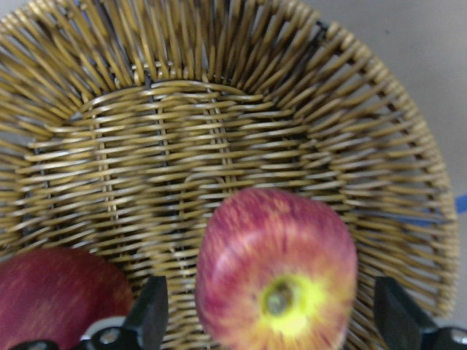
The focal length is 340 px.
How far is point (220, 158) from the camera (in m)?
0.19
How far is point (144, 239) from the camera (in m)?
0.20
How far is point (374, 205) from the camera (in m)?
0.18
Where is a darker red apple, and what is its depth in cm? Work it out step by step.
Location: (276, 288)
Opposite edges: (197, 269), (357, 269)
Span in pixels = 357 - 197 = 160 px
Real span ≈ 7.2 cm
Distance from the camera = focal length × real span / span in pixels = 340 × 7.2 / 160 = 15.3 cm
